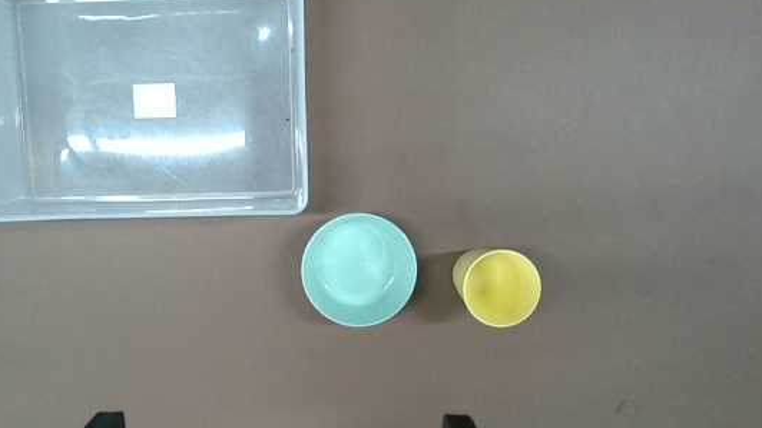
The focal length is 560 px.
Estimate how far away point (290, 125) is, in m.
0.598
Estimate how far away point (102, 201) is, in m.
0.607
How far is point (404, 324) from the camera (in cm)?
62.8
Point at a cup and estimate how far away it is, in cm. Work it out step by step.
Pixel: (500, 287)
Endpoints: (457, 288), (540, 288)
Apparent span = 540 - 457 = 83 px
True span ≈ 8.1 cm
Depth = focal length · true span / apparent span = 560 · 8.1 / 83 = 54.7 cm
